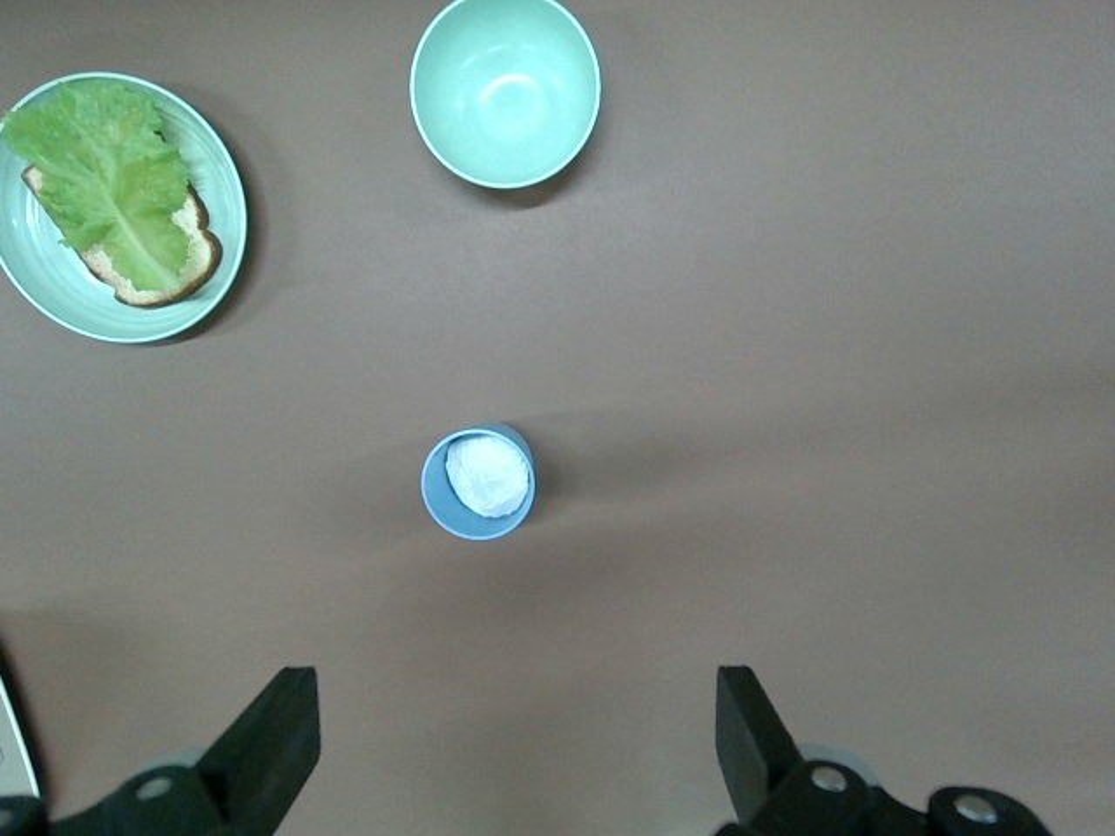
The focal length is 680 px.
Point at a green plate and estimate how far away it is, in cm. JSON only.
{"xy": [44, 269], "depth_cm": 52.7}
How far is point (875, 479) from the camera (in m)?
0.568
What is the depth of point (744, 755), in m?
0.124
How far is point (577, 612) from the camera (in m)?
0.589
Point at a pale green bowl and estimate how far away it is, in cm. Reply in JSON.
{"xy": [506, 70], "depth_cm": 50.5}
